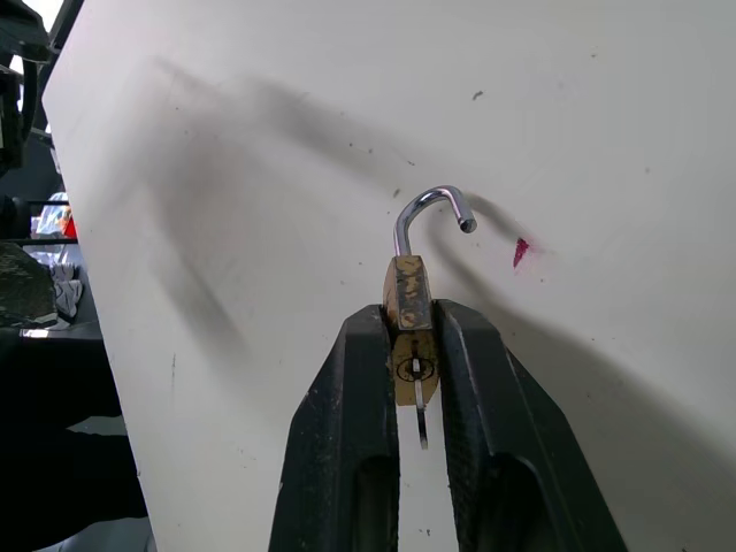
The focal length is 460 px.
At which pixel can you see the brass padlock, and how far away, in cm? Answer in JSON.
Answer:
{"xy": [407, 294], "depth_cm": 9.5}

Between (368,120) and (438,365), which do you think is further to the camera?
(368,120)

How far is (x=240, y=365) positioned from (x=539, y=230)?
0.103 metres

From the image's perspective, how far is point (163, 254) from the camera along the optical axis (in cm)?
20.8

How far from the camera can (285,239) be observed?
15.2 centimetres

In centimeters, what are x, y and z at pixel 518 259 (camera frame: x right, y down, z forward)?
(3.5, -0.4, 10.1)

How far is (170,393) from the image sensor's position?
0.578 ft

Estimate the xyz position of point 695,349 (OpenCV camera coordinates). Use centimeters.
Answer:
(5.7, 1.3, 7.7)

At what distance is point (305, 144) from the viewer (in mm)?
159

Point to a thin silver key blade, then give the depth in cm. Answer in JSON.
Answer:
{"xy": [422, 422], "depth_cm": 9.1}

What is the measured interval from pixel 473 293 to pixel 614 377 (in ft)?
0.112

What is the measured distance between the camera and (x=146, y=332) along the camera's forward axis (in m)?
0.201

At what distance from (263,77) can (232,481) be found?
6.05 inches

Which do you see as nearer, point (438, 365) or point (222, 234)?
point (438, 365)

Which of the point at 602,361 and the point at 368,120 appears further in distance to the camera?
the point at 368,120

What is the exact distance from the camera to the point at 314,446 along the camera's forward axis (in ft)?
0.210

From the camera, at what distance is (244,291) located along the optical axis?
0.526 ft

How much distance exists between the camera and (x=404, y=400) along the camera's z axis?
9.5cm

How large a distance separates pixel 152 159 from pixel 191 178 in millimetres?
53
